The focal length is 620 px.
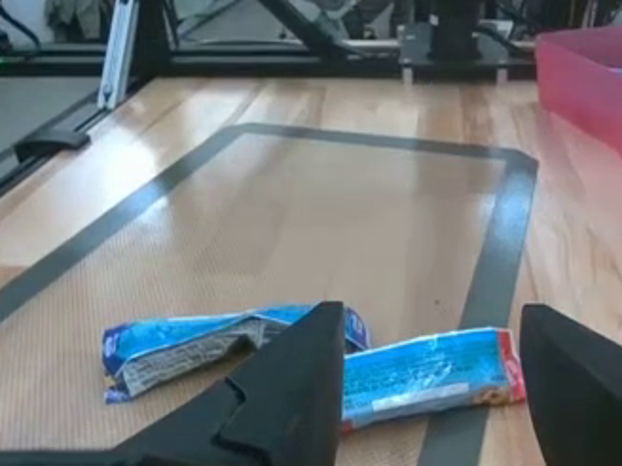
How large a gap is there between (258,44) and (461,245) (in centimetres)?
52.1

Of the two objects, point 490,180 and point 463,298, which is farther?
point 490,180

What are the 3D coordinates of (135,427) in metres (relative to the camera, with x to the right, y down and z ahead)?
(-0.079, 0.088, 0.291)

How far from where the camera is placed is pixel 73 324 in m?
0.362

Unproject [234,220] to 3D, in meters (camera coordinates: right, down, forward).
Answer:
(-0.054, -0.009, 0.454)

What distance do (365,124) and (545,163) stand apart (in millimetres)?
184

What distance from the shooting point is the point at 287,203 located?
47.2cm

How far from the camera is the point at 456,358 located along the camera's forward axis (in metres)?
0.278

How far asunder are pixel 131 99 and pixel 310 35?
0.222 m

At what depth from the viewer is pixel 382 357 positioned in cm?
27.9

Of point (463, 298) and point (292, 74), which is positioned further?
point (292, 74)

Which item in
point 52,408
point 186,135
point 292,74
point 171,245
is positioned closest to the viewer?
point 52,408

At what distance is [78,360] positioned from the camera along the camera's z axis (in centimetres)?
33.4

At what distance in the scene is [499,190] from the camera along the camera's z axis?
1.540 ft

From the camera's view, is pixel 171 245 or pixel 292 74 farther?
pixel 292 74

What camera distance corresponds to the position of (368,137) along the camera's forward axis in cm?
57.8

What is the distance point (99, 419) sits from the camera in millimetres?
296

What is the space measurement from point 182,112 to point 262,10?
0.196 metres

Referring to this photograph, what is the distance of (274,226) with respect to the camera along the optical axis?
0.444 metres

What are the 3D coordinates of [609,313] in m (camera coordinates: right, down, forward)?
(0.167, 0.045, 0.329)

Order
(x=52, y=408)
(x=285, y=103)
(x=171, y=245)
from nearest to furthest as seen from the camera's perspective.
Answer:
(x=52, y=408), (x=171, y=245), (x=285, y=103)

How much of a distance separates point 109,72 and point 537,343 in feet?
2.300

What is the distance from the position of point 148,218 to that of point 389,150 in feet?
0.709
